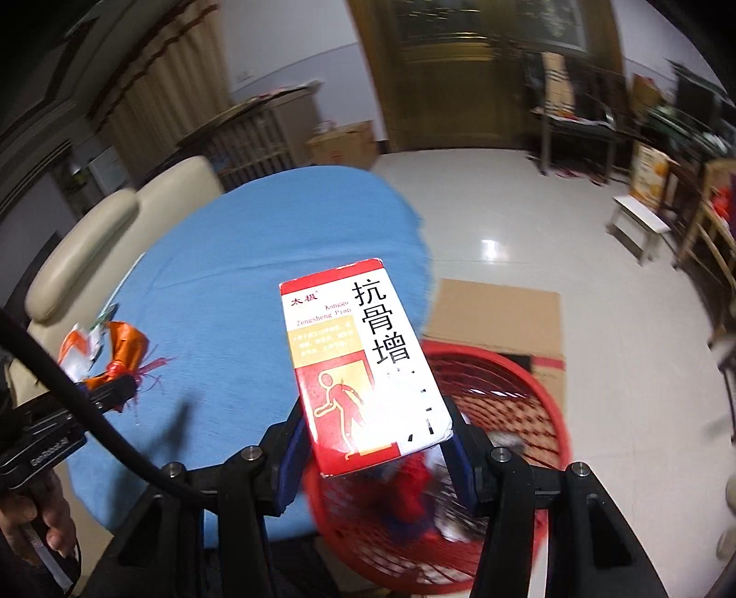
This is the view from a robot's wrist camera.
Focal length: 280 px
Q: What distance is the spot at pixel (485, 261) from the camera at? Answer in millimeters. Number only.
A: 1130
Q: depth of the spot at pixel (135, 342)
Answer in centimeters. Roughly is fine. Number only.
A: 16
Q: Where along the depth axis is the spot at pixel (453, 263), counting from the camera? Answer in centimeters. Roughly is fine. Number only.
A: 117
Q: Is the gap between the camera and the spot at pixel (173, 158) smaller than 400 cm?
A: Yes
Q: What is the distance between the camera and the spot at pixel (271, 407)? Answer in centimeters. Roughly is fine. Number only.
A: 23
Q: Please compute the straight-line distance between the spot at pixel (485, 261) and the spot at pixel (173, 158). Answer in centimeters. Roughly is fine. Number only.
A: 348
